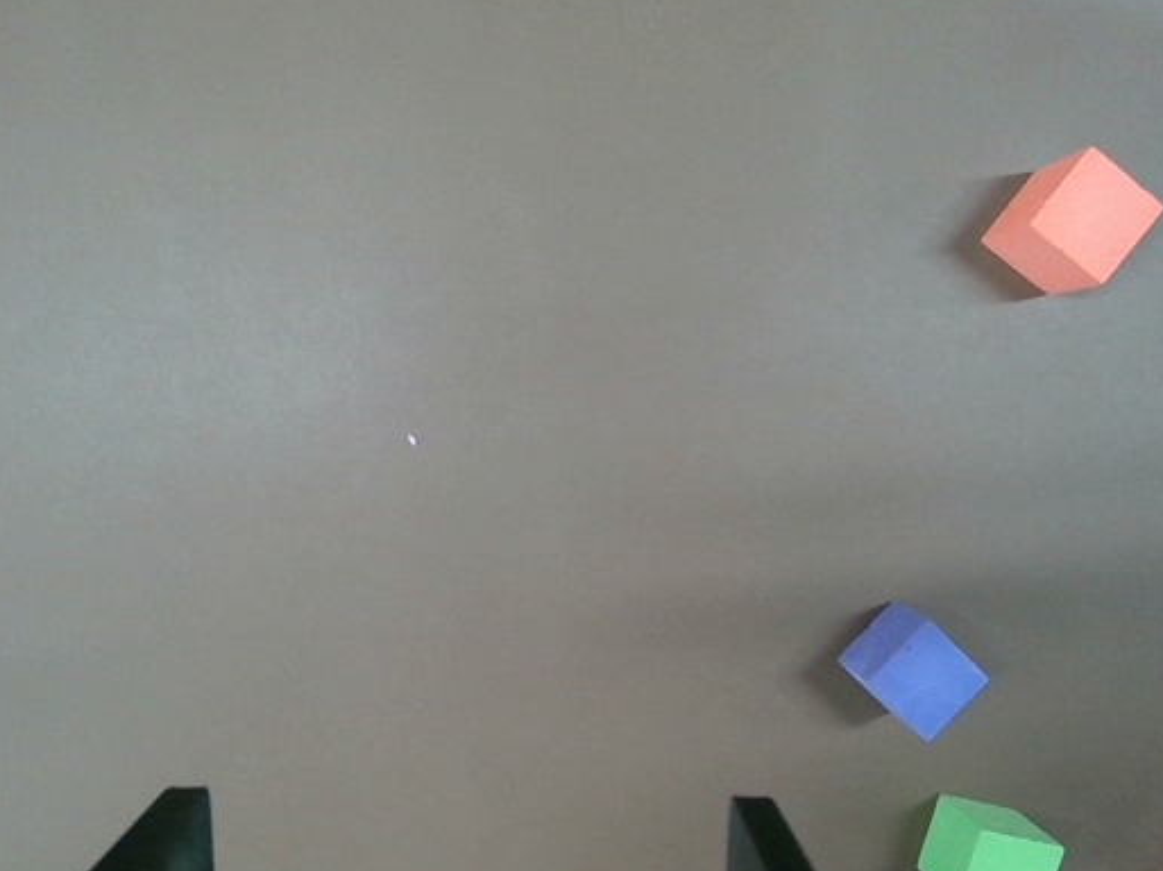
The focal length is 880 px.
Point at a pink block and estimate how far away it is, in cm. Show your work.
Position in the image: (1080, 214)
Opposite edges: (1025, 184), (1122, 262)
Size in the image = sqrt((1122 - 1025)^2 + (262 - 184)^2) = 124 px
Real size: about 8.2 cm
Distance = focal length * real size / size in the image = 880 * 8.2 / 124 = 58.2 cm
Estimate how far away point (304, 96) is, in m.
0.589
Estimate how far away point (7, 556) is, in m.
0.626
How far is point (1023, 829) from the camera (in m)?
0.617
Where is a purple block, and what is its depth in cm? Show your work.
Position in the image: (919, 674)
Opposite edges: (883, 701), (945, 635)
Size in the image = sqrt((945 - 883)^2 + (701 - 635)^2) = 91 px
Real size: about 6.0 cm
Distance = focal length * real size / size in the image = 880 * 6.0 / 91 = 58.0 cm
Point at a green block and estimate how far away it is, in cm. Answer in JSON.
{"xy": [989, 860], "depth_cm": 59.7}
